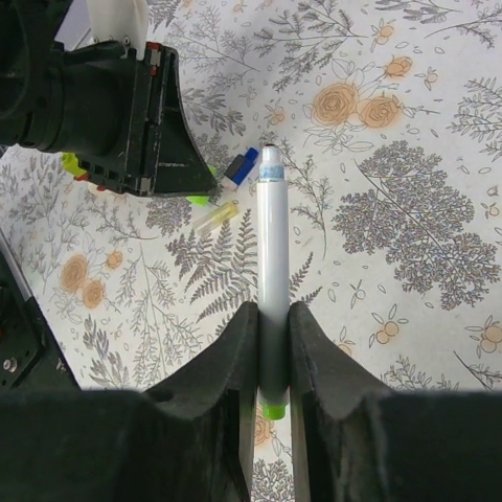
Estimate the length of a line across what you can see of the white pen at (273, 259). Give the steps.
Actual span ≈ 7.9 cm
Edges: (272, 145), (275, 419)
Span in the image = √((275 - 272)² + (419 - 145)²) = 274 px
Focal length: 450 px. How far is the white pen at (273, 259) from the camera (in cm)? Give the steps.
Distance = focal length · actual span / span in the image = 450 · 7.9 / 274 = 13.0 cm
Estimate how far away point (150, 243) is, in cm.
42.0
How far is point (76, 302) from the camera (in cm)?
44.4
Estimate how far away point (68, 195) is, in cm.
50.2
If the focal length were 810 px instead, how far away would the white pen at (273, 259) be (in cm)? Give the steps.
Distance = focal length · actual span / span in the image = 810 · 7.9 / 274 = 23.4 cm
